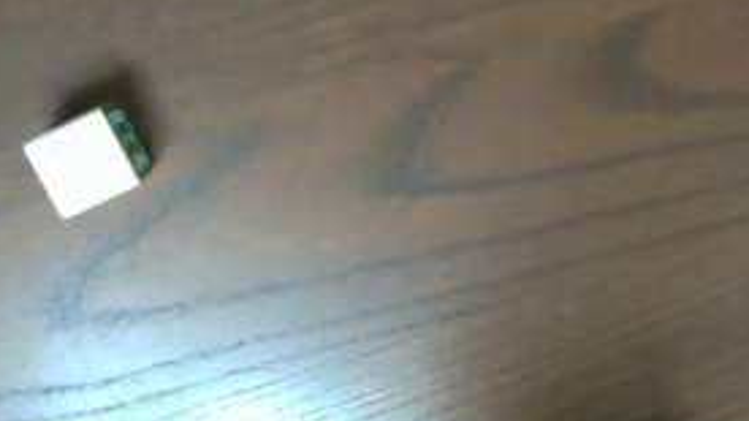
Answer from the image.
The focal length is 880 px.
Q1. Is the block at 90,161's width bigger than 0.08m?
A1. nope

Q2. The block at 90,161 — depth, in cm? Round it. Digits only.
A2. 31

